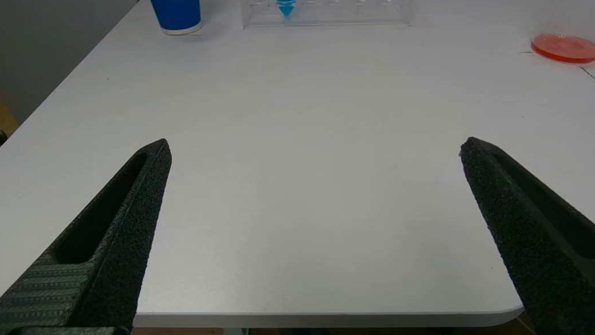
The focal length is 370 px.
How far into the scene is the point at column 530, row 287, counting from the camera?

Estimated at 8.9 cm.

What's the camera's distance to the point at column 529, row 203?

9.2 cm or so.

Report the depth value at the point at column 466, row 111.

It's about 36.8 cm away.

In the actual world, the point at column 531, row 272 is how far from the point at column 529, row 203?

It's about 1.7 cm.

